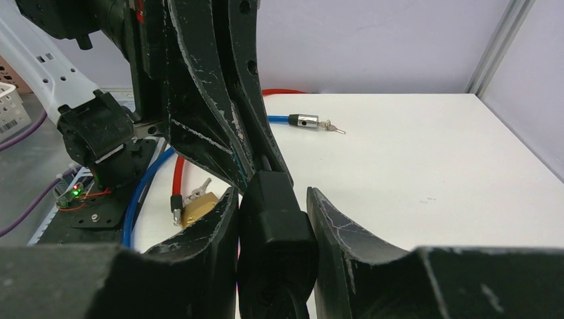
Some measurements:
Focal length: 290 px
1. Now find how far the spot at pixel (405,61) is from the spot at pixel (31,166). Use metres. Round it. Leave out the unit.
0.80
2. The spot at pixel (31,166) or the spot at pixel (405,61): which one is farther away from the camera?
spot at pixel (405,61)
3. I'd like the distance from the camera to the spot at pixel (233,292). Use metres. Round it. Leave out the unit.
0.10
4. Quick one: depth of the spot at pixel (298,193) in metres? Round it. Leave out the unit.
0.47
